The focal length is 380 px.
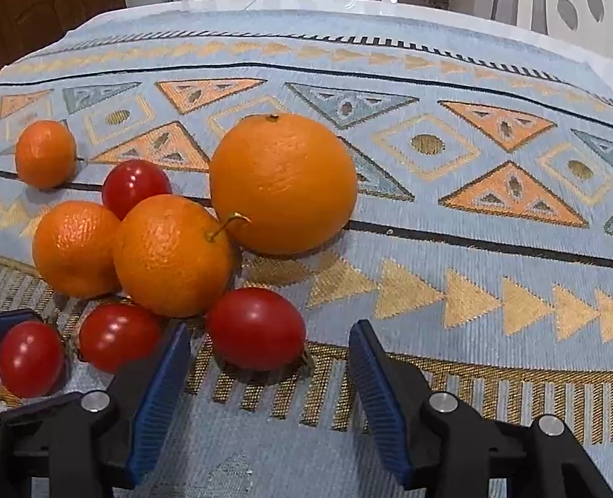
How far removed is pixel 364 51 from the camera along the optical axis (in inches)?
10.52

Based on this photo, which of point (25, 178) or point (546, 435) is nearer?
point (546, 435)

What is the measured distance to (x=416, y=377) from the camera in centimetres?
9.2

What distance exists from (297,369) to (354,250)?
0.056m

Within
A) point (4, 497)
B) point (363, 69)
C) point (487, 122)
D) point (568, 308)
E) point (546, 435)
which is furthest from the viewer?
point (363, 69)

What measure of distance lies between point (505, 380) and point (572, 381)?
33mm

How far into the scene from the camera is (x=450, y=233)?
0.543 ft

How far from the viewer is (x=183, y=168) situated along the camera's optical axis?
0.193 m

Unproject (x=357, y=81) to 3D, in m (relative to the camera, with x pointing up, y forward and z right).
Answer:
(0.112, 0.239, 0.036)

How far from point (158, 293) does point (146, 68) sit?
0.233m

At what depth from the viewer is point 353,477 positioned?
0.351 ft

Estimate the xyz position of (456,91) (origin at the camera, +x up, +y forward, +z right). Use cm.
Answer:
(10.5, 23.2, 10.5)

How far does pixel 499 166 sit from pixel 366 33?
196 millimetres

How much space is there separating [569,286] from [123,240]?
0.187 metres

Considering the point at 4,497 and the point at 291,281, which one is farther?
the point at 291,281

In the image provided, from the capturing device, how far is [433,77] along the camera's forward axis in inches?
9.53

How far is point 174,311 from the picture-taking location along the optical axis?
124 millimetres

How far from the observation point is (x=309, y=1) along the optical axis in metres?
0.402

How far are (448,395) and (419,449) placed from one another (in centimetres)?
1.8

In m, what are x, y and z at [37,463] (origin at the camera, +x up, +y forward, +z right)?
(-0.047, 0.057, -0.056)

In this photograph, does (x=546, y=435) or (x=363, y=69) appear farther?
(x=363, y=69)

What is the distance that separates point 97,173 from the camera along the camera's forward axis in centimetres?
19.5

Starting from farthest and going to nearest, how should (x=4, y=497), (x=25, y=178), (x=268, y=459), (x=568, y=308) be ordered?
(x=25, y=178)
(x=568, y=308)
(x=268, y=459)
(x=4, y=497)
